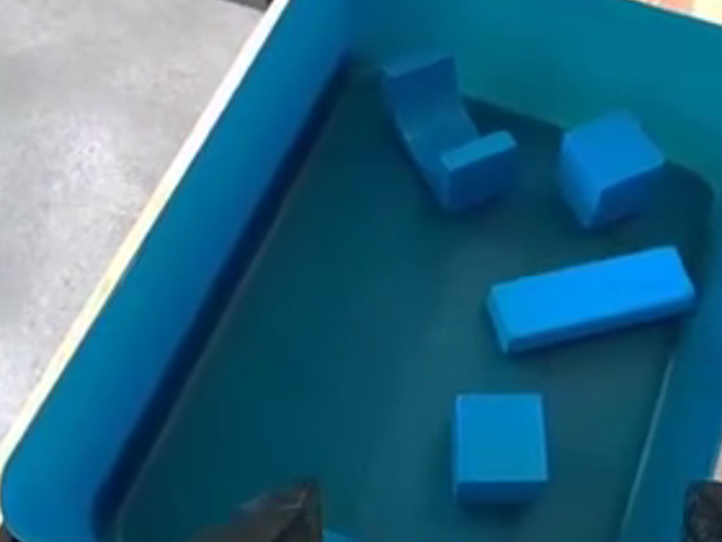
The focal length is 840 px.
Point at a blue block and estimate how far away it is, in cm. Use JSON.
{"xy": [586, 300], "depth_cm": 31.2}
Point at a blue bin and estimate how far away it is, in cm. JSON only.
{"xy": [284, 352], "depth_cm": 31.6}
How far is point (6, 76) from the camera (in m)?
1.400
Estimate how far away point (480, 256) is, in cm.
33.6
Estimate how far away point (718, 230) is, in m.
0.335
